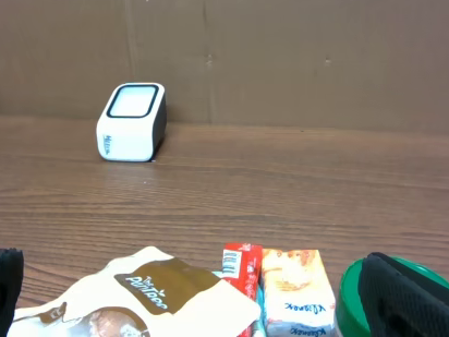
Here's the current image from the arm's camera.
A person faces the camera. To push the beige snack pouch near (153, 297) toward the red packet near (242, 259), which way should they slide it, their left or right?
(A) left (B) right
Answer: (A) left
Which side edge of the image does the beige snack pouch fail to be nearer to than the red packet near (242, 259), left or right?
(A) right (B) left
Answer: (A) right
